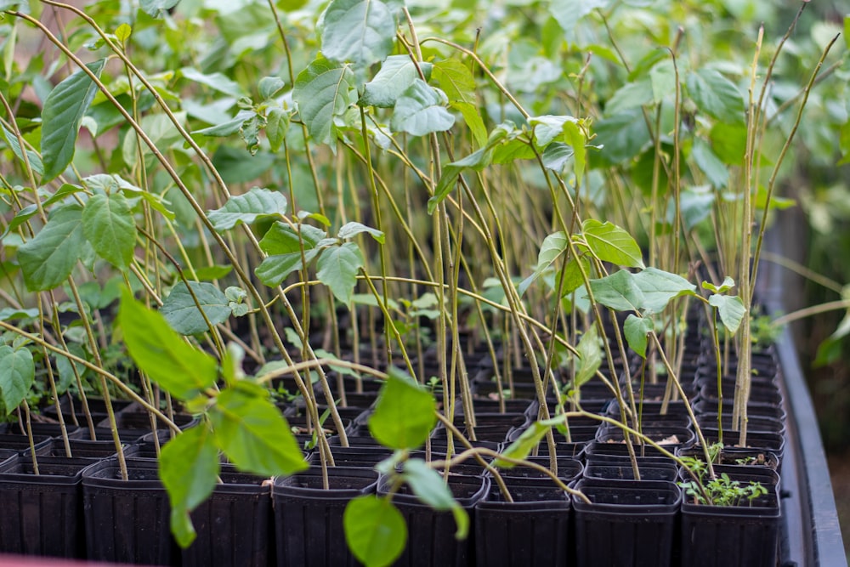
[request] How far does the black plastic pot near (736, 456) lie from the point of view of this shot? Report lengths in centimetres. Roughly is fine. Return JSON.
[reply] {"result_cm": 94}
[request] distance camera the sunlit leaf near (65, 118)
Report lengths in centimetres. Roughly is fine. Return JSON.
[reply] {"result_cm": 80}
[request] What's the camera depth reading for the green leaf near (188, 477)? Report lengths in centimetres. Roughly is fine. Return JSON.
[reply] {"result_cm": 65}
